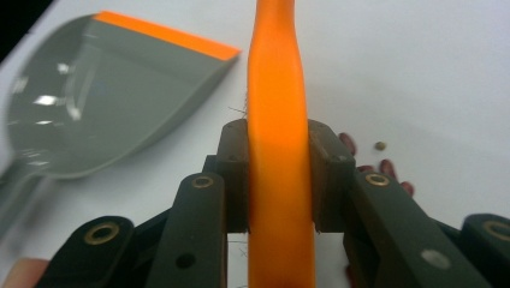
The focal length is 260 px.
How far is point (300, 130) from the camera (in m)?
0.08
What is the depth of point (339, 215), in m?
0.08
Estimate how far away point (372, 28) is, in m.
0.18
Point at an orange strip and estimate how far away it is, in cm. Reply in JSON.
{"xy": [280, 238], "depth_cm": 7.7}
